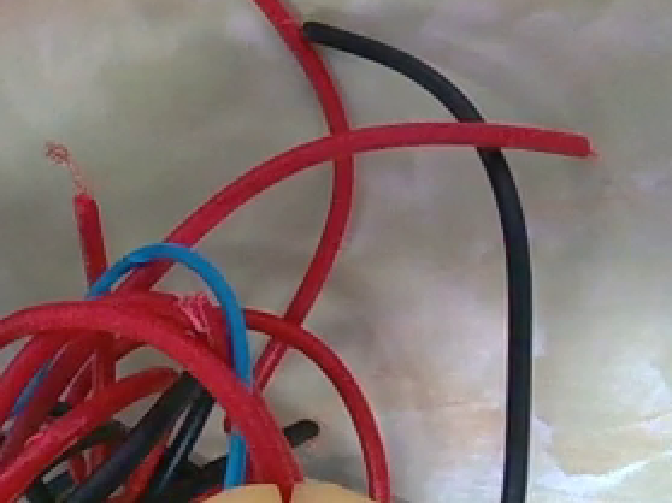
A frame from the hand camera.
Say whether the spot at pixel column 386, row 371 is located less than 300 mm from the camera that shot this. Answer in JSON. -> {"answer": true}
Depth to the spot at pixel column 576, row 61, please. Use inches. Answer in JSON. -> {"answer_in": 5.5}
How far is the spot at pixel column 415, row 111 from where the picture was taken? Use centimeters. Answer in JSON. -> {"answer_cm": 14.8}
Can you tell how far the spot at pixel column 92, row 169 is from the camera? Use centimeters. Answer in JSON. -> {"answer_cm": 16.7}
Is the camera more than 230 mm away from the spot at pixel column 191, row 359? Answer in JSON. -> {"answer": false}
